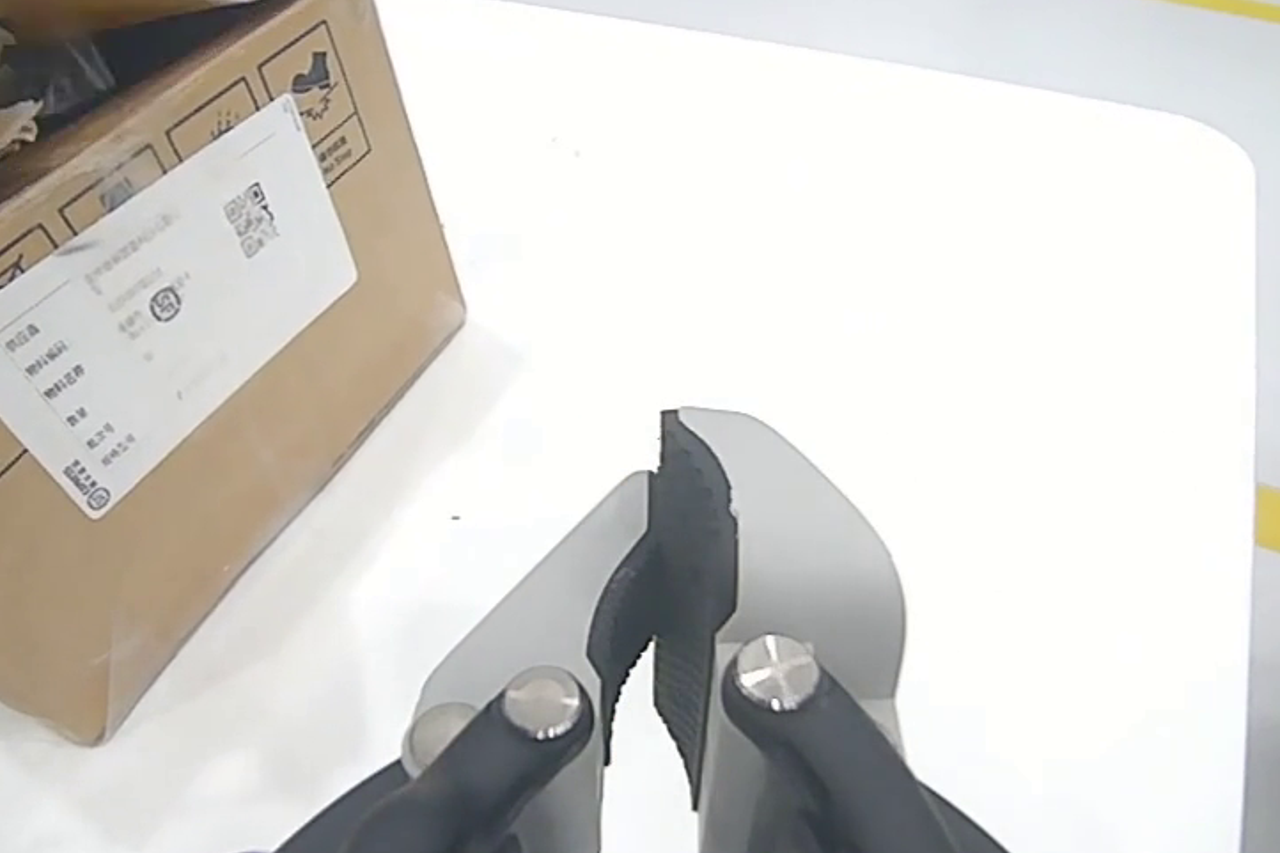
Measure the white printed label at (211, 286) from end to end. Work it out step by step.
True span ≈ 12.7 cm
Endpoints: (12, 430), (330, 201)
Span in the image = √((330 − 12)² + (430 − 201)²) = 392 px
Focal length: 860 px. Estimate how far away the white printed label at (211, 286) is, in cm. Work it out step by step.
Depth = focal length × true span ÷ span in the image = 860 × 12.7 ÷ 392 = 27.9 cm
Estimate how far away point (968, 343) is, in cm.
38.7
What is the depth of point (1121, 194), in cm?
44.6
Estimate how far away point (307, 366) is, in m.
0.32
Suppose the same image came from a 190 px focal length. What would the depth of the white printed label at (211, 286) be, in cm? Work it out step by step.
Depth = focal length × true span ÷ span in the image = 190 × 12.7 ÷ 392 = 6.2 cm
